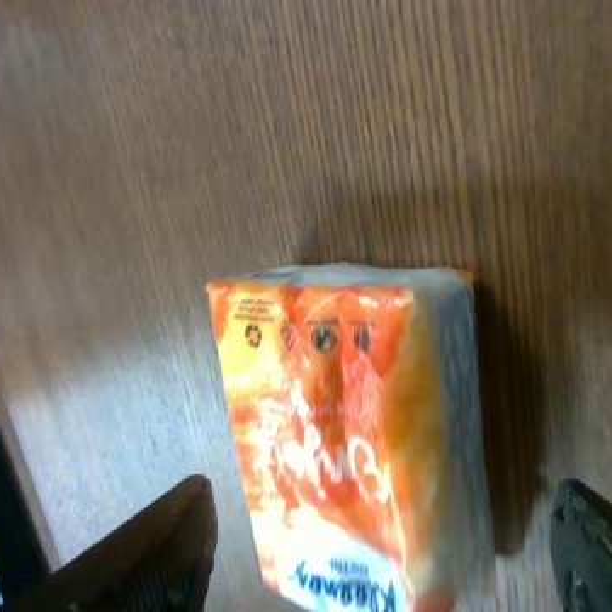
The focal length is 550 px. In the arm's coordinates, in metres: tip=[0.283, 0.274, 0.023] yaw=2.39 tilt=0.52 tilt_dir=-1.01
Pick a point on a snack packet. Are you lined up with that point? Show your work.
Snack packet: at (345, 339)
Where the gripper would land: (381, 504)
Offset right in the image ~ -0.008 m
Offset up in the image ~ 0.028 m
Image right, in the arm's axes = (cos(yaw), sin(yaw)) = (cos(2.39), sin(2.39)) = (-0.731, 0.683)
Image up, in the arm's axes = (-sin(yaw), cos(yaw)) = (-0.683, -0.731)
Move = offset right * image right + offset up * image up = -0.008 * (-0.731, 0.683) + 0.028 * (-0.683, -0.731) = (-0.013, -0.026) m
Goal = tip + move = (0.283, 0.274) + (-0.013, -0.026) = (0.270, 0.248) m
Length of the move = sqrt((-0.013)**2 + (-0.026)**2) = 0.029 m
Lined up (within 0.02 m)? 0.029 >= 0.02, so no
